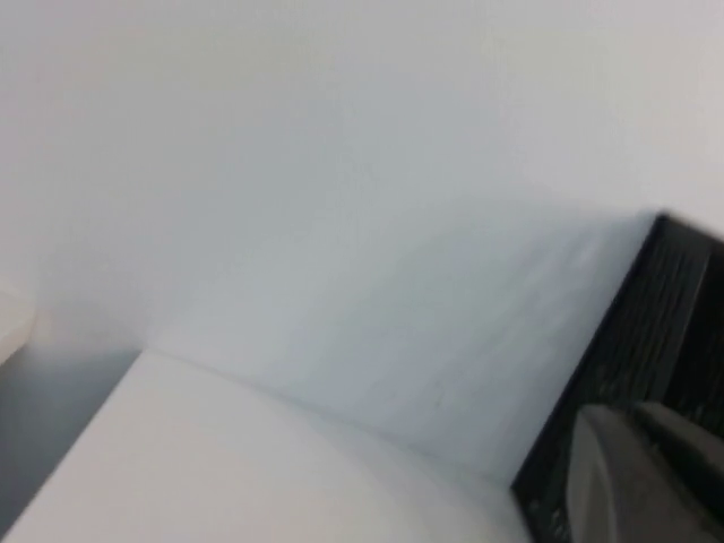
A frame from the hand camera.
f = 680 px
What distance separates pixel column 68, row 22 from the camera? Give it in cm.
50.1 centimetres
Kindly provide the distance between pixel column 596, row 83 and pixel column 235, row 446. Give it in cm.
39.9 centimetres
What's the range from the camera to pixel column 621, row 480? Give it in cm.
8.5 centimetres
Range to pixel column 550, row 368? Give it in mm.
624 millimetres
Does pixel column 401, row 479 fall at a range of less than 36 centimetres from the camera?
no
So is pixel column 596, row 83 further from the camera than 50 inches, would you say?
no
